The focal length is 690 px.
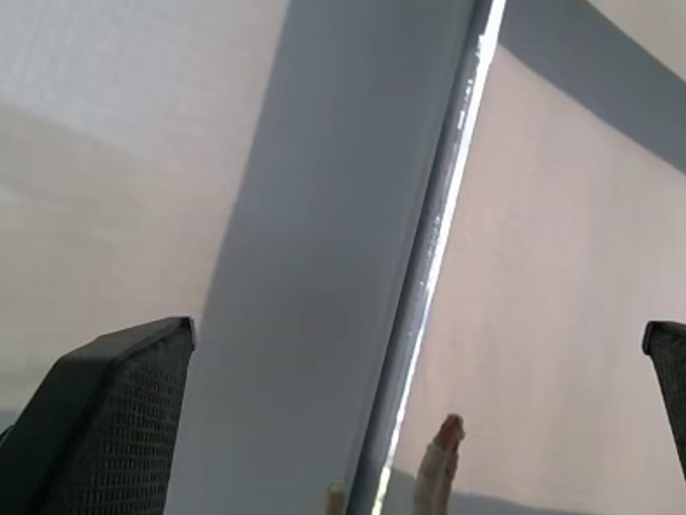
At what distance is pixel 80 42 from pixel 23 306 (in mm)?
248

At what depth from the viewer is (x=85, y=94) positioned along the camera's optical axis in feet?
2.144

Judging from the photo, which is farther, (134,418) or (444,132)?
(444,132)

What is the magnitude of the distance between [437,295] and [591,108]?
1.112 ft

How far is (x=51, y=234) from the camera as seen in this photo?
24.93 inches

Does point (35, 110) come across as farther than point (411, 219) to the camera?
No

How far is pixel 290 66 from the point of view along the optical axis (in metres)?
0.758

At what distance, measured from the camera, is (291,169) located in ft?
2.498

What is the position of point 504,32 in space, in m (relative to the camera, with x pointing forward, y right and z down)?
(0.858, 0.201, -0.280)

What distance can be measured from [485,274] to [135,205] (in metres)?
0.418

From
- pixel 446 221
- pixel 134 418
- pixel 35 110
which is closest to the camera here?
pixel 134 418

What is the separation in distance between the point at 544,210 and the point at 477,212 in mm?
102

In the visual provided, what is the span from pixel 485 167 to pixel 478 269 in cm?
12.6

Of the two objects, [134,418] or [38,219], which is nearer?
[134,418]

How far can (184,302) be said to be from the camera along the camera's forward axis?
2.266ft

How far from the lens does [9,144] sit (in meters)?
0.616

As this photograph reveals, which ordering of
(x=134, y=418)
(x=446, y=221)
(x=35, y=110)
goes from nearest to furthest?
(x=134, y=418) → (x=35, y=110) → (x=446, y=221)

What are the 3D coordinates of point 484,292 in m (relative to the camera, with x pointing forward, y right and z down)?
(0.840, 0.174, 0.043)

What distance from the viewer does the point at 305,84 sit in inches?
30.27

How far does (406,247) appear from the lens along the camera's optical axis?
823 mm

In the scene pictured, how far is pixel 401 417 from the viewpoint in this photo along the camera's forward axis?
2.566 ft

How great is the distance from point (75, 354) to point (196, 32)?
0.673 metres

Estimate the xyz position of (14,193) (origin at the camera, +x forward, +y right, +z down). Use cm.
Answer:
(61.8, -29.3, -5.7)
